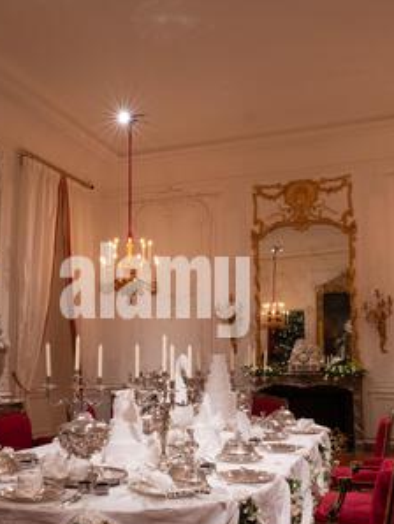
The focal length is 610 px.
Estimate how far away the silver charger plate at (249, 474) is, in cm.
275.2
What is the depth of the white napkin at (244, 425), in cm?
393.8
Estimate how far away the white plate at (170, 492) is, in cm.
241.2
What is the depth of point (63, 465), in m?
2.689
